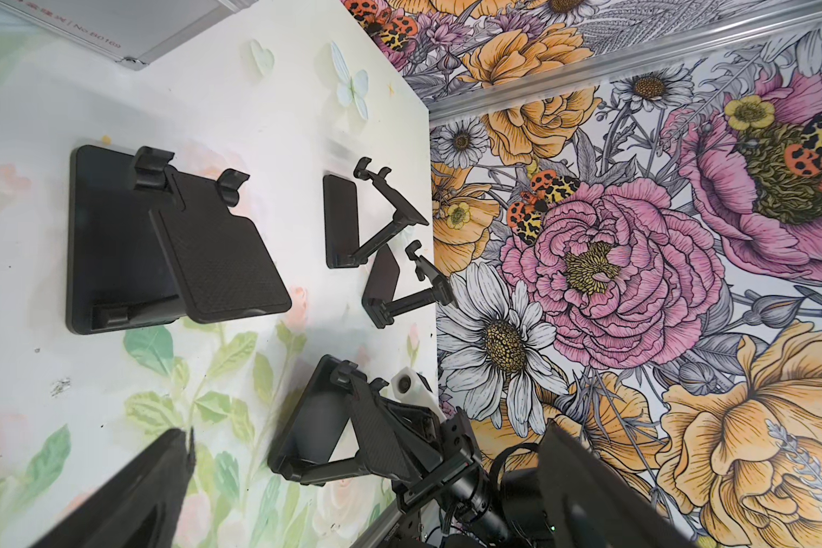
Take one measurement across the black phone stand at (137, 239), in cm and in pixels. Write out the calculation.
Real size ≈ 12.0 cm
Edge pixels: (69, 239), (261, 239)
Apparent size = 261 - 69 = 192 px
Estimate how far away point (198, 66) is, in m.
0.317
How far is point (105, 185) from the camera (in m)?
0.245
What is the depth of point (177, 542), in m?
0.272
